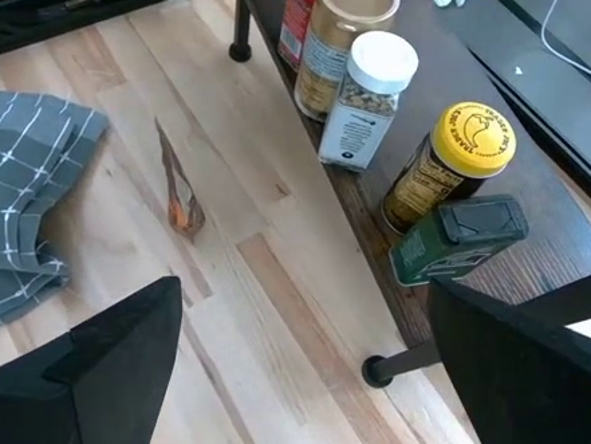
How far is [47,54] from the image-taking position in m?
0.511

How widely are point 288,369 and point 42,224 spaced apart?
0.284 m

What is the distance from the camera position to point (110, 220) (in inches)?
17.14

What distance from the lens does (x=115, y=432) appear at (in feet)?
0.227

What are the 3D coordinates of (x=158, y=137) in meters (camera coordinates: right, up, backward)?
(-0.158, 0.097, -0.487)

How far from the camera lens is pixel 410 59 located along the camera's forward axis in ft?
0.934

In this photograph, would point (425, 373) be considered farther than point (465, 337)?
Yes

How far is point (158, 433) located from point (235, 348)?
0.096m

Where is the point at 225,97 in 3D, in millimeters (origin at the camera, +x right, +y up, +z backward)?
(-87, 153, -528)

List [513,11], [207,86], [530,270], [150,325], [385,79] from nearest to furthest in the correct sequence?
[150,325] < [385,79] < [530,270] < [207,86] < [513,11]

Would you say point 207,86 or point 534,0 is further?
point 534,0

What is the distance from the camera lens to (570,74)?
187.8 cm

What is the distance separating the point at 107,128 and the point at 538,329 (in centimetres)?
49.4

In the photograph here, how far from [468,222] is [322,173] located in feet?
0.820

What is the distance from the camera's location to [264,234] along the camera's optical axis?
18.02 inches

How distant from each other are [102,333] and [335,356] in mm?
368

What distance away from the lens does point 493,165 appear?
10.12 inches

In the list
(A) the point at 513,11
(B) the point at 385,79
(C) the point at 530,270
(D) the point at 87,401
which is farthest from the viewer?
(A) the point at 513,11

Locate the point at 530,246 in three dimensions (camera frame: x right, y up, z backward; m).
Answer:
(0.176, -0.018, -0.338)

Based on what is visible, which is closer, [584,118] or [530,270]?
[530,270]

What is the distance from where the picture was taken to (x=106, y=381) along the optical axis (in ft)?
0.214

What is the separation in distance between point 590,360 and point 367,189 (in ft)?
0.955

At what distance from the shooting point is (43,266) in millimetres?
353
